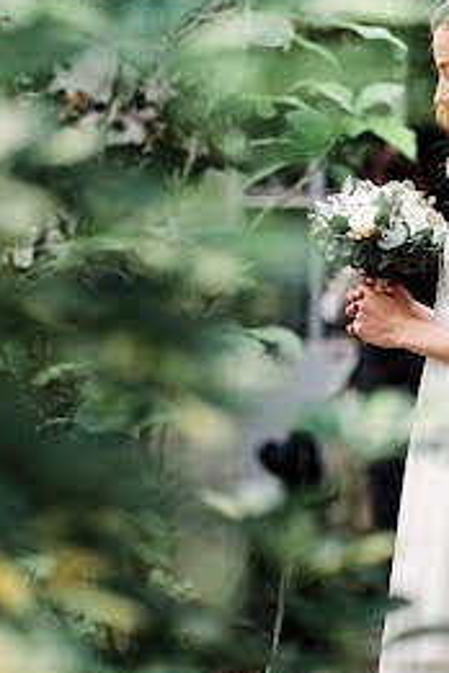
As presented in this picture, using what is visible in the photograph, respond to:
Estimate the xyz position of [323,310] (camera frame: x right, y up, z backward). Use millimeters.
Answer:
(431, 112, -9368)

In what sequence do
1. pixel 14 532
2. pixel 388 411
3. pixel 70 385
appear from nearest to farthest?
pixel 14 532 < pixel 388 411 < pixel 70 385

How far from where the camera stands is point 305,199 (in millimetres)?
8911

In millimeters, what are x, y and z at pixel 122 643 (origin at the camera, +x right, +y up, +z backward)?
(-56, -169, -1193)

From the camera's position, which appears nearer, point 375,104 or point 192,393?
point 192,393

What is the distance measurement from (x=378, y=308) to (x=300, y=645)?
9.82 ft

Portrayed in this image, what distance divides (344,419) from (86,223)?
0.56 ft

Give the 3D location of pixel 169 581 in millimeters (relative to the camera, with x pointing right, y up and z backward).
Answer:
(-31, -139, -1223)

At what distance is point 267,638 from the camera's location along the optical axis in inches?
49.5

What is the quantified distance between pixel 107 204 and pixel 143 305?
79mm

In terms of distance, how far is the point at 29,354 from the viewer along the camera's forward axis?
1.03 metres

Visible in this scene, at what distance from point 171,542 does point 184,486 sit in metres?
0.04

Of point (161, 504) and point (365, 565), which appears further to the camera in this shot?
point (365, 565)

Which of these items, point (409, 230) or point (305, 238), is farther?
point (409, 230)

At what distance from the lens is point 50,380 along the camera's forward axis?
1178 mm

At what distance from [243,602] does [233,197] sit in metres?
0.23

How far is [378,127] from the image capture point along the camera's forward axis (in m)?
4.35

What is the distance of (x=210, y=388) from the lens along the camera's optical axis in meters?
1.01

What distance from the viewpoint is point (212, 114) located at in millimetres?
1230

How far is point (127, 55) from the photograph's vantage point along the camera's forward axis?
3.72 ft

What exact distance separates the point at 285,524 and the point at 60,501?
0.87 ft

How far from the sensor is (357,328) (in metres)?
4.18

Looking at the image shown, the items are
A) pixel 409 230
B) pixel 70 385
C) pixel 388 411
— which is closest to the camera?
pixel 388 411
